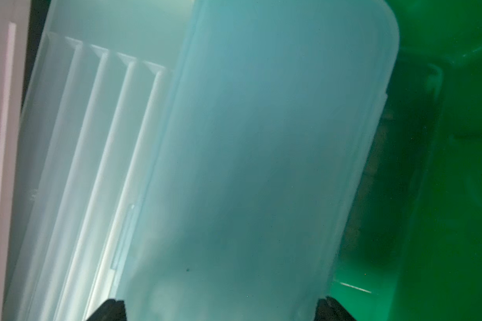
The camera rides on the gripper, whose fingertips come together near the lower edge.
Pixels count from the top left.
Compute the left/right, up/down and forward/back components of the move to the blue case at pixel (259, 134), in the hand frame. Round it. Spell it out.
Right: two centimetres, then up: five centimetres, then forward: three centimetres

